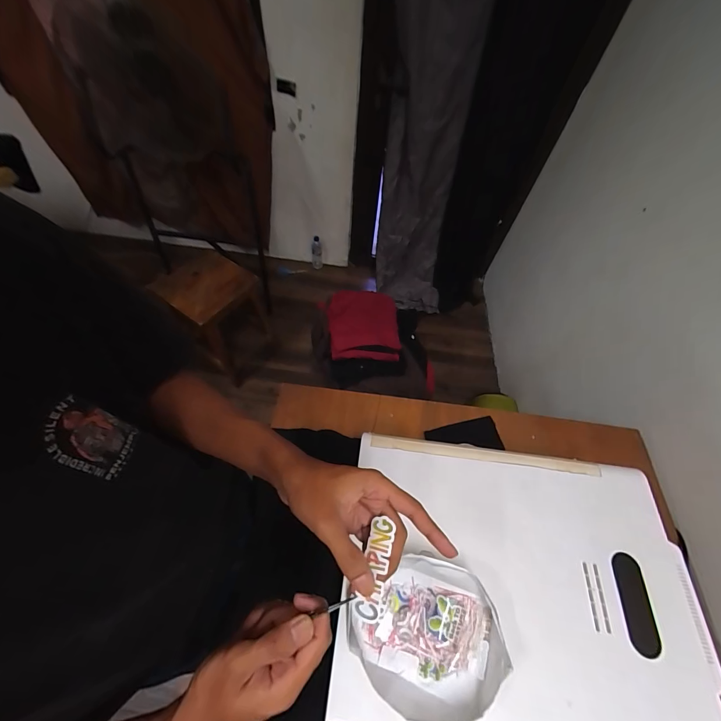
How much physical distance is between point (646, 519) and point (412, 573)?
39.4 cm

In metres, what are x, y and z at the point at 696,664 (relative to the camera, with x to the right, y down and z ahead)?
(0.451, 0.407, 0.436)

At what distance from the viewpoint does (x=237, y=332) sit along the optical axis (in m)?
1.783

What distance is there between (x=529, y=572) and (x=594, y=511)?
0.495 feet

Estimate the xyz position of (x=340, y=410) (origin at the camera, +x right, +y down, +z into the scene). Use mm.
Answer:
(-49, 122, 796)

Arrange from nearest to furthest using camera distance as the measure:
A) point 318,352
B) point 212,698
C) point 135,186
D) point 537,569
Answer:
point 212,698, point 537,569, point 318,352, point 135,186

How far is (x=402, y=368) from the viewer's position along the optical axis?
3.561ft

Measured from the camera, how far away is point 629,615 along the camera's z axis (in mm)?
464

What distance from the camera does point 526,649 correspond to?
1.463 ft

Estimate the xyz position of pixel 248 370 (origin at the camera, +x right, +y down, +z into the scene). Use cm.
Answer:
(-57.4, 5.2, 167.5)

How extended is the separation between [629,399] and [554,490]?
154.3 centimetres

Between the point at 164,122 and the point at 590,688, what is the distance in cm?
173.2

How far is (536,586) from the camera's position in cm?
49.0

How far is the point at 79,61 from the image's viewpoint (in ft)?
3.586

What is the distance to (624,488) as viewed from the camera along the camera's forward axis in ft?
1.817

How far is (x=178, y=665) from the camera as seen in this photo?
41.9cm

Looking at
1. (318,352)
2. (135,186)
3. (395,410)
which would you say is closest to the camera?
(395,410)

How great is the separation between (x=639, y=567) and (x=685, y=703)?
5.76 inches

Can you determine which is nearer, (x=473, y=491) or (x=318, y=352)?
(x=473, y=491)

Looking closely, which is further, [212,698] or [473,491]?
[473,491]

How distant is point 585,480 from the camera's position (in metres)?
0.560

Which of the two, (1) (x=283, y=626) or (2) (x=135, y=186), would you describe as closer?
(1) (x=283, y=626)

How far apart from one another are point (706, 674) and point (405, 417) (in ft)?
1.878
